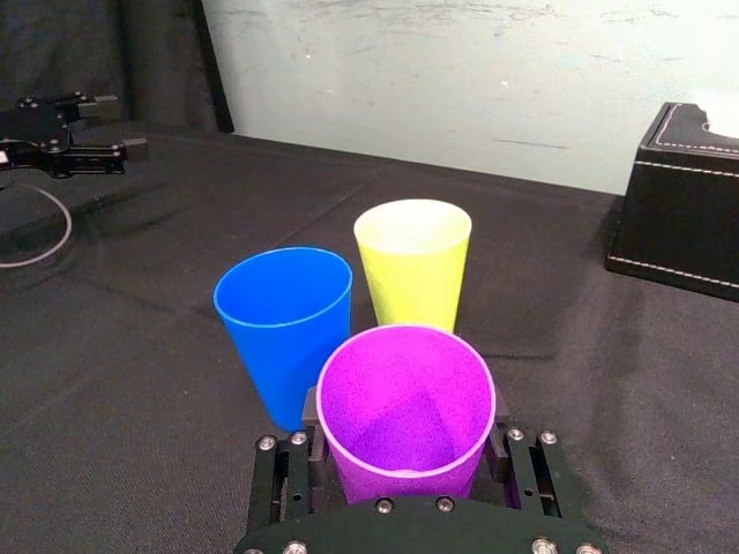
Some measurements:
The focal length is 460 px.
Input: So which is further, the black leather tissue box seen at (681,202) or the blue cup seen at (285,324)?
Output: black leather tissue box
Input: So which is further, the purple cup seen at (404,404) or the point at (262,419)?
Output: point at (262,419)
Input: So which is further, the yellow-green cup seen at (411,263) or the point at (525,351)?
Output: point at (525,351)
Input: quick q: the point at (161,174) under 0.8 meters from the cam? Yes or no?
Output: Yes
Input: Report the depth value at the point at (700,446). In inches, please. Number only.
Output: 8.5
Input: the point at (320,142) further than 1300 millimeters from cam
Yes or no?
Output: No
